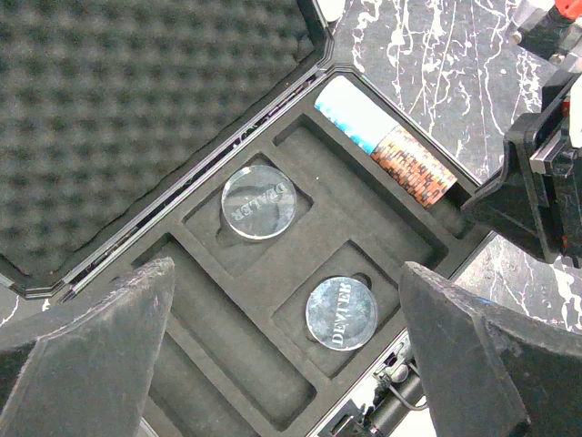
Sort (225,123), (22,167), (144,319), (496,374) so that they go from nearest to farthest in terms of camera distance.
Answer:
(496,374), (144,319), (22,167), (225,123)

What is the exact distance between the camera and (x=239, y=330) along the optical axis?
31.7cm

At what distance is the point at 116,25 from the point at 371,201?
0.244m

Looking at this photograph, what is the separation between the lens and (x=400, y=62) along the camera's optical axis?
0.429 m

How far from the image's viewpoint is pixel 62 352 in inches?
3.04

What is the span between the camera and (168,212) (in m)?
0.324

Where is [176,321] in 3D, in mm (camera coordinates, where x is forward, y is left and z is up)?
(301, 88, -79)

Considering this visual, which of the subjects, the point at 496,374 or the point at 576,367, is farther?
the point at 496,374

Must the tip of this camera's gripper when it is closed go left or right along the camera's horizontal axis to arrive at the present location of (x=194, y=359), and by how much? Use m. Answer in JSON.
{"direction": "left", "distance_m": 0.070}

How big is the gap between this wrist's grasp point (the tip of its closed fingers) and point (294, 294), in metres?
0.173

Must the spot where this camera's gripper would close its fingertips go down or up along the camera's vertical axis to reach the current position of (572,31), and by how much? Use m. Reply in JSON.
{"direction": "up", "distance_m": 0.099}

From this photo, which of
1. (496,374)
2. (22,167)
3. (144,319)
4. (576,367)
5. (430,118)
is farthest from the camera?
(430,118)

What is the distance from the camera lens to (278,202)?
0.334 metres

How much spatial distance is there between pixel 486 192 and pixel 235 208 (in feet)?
0.623

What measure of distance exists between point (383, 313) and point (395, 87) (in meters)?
0.243

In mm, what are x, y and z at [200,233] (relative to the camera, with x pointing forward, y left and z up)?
(330, 76, -13)

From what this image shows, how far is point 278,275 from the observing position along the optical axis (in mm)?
312

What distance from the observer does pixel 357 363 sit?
11.72 inches

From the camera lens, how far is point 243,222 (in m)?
0.329

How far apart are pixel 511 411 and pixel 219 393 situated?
273 mm

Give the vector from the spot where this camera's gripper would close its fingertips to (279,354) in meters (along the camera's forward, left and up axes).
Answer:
(0.162, 0.007, -0.089)

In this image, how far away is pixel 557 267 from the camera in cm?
38.0

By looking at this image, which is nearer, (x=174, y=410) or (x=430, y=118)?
(x=174, y=410)

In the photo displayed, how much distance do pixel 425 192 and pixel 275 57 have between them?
180 mm

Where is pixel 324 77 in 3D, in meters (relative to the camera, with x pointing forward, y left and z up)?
(0.359, -0.030, 0.128)

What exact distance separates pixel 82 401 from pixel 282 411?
0.246 metres

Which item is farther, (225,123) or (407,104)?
(407,104)
